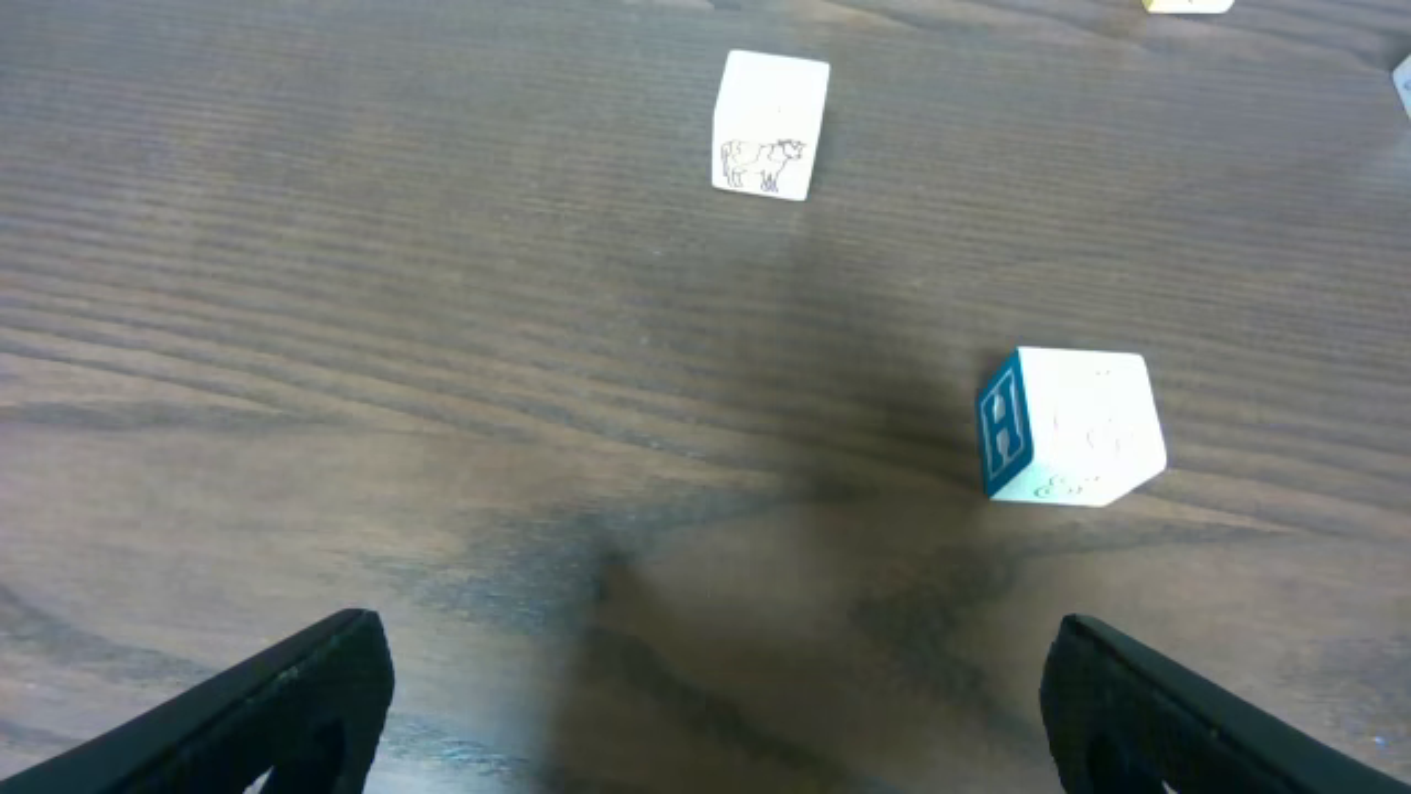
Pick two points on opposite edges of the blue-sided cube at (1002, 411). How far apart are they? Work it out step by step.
Real size ≈ 2.8 cm
Endpoints: (999, 368), (1009, 478)
Size in pixels = √((1009 - 999)² + (478 - 368)²) = 110 px
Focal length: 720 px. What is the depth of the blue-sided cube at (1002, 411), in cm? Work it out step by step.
Distance = focal length · real size / size in pixels = 720 · 2.8 / 110 = 18.3 cm
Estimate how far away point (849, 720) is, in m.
0.16
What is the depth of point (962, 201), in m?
0.23
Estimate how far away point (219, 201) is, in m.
0.22
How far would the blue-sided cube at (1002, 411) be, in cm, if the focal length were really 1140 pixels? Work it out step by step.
Distance = focal length · real size / size in pixels = 1140 · 2.8 / 110 = 29.0 cm
